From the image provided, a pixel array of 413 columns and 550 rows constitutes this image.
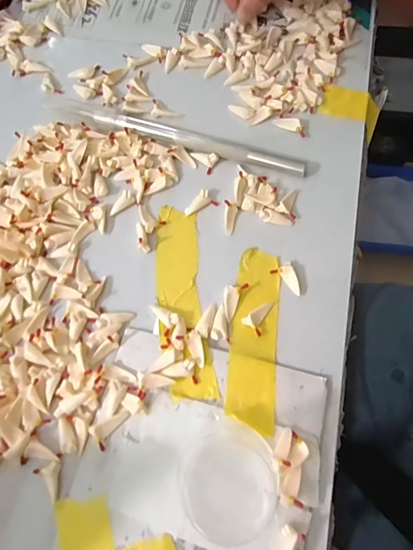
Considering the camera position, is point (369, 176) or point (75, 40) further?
point (369, 176)

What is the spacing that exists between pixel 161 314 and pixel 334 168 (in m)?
0.116

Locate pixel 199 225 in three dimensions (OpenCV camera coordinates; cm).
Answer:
(-0.4, -2.4, 19.1)

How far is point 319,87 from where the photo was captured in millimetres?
216

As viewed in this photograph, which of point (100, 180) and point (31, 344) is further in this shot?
point (100, 180)

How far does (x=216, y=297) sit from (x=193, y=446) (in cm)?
6.3

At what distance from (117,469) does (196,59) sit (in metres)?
0.221

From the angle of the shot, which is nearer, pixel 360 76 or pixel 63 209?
pixel 63 209

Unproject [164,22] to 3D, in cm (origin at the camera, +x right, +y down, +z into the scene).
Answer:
(-2.6, -15.9, 24.3)

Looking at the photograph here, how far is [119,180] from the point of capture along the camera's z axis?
20.2 cm

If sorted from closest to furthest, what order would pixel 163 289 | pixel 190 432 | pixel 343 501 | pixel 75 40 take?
1. pixel 190 432
2. pixel 163 289
3. pixel 75 40
4. pixel 343 501

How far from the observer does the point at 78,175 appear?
19.7cm

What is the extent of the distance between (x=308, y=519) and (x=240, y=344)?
69mm

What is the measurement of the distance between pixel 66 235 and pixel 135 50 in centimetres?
12.7

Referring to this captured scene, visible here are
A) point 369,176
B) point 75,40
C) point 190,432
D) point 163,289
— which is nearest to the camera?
point 190,432

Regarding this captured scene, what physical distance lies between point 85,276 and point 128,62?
13.6 centimetres

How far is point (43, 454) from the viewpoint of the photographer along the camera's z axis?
15.5 centimetres

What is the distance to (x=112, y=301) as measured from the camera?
17.9 centimetres

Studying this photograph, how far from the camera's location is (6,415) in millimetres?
158

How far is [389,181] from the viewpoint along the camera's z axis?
1.017 metres

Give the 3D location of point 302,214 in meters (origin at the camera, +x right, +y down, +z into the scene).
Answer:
(0.047, -0.030, 0.192)

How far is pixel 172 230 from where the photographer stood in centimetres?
19.1

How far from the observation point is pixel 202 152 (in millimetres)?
202
